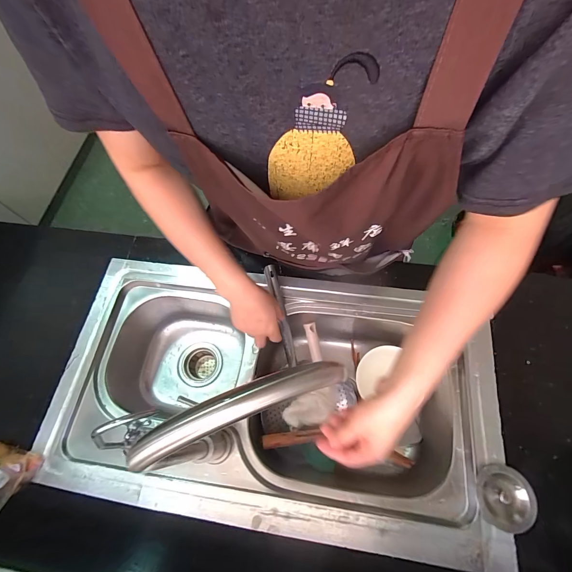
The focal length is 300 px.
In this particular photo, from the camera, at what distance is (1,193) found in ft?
4.632

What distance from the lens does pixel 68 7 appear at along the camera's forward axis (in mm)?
199

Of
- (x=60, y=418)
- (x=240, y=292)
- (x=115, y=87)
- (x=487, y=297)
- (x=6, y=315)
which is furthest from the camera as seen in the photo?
(x=6, y=315)

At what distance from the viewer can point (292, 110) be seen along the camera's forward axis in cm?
22.0

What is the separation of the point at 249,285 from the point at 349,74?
0.317 metres

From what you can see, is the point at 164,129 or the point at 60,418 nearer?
the point at 164,129

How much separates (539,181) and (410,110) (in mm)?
136

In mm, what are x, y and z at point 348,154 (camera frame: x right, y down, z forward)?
(51, -105, 240)

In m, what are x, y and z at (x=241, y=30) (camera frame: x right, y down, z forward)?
(-0.027, -0.155, 0.184)

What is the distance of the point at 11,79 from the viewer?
56.64 inches

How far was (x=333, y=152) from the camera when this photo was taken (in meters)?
0.243

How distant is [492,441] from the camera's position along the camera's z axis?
486 mm

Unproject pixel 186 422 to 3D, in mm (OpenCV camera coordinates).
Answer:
(-73, 101, 218)

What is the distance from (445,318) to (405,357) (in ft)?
0.205

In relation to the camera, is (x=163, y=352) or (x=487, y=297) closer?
(x=487, y=297)

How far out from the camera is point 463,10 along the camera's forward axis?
0.523 ft

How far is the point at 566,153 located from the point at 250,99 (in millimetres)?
244

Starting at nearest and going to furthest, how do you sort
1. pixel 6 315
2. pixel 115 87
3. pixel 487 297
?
1. pixel 115 87
2. pixel 487 297
3. pixel 6 315

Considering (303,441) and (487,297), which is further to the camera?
(303,441)

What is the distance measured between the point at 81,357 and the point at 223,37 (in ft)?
2.010

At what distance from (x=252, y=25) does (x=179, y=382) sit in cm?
70.0

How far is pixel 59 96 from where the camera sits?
0.268 meters

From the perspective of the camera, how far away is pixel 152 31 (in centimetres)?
19.5
